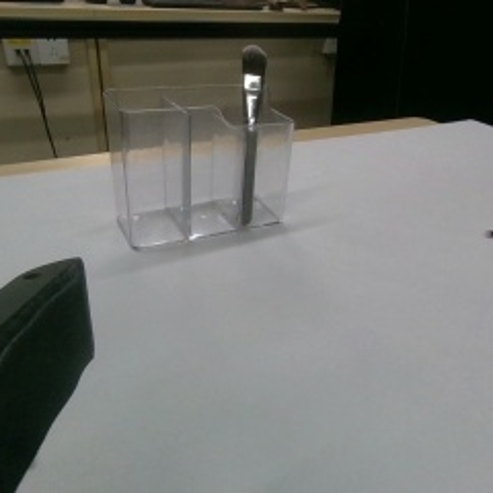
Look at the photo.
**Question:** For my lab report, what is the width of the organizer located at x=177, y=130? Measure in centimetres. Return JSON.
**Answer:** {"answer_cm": 12.8}

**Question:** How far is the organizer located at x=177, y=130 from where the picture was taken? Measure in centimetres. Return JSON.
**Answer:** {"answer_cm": 29.0}

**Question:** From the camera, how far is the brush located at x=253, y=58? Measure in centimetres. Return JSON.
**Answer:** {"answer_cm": 35.0}

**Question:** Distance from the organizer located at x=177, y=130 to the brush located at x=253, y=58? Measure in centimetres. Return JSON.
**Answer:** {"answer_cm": 10.6}

